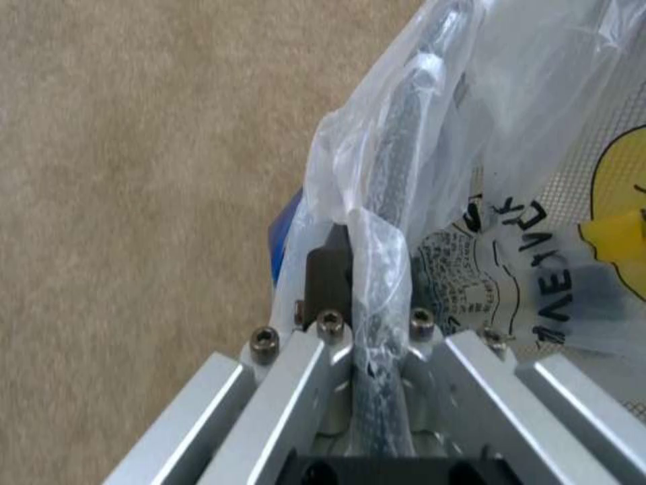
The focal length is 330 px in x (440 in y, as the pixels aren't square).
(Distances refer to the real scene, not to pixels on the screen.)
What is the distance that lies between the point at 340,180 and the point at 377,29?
1.591 ft

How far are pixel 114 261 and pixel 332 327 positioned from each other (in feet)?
1.102

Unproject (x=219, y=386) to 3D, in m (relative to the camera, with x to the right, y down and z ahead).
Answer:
(-0.024, 0.025, 0.076)

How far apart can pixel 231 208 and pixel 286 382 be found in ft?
1.107

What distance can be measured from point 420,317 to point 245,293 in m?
0.293

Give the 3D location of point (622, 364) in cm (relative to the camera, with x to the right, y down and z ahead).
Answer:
(19.1, 5.8, 20.5)

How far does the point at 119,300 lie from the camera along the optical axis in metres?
0.338

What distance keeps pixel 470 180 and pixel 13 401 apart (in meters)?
0.414

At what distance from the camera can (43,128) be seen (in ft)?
1.205

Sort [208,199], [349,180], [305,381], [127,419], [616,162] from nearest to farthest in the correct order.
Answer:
[305,381], [349,180], [616,162], [127,419], [208,199]

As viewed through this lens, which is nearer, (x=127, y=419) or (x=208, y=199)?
(x=127, y=419)

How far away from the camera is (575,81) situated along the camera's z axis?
0.570 feet

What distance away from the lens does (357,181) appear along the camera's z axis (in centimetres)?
12.1

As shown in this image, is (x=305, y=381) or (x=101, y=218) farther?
(x=101, y=218)

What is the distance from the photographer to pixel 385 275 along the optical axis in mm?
103

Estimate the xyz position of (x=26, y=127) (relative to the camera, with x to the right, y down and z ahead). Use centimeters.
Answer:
(-33.4, -9.9, 36.4)

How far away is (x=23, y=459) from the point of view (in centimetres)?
28.7

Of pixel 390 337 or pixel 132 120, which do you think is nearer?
pixel 390 337

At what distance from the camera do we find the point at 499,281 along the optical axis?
24.9 cm

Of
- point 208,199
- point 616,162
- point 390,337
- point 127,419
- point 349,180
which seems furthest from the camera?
point 208,199

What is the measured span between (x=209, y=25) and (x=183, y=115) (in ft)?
0.413

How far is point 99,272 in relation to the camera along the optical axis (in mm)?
340

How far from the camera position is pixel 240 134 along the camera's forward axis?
42.2 cm
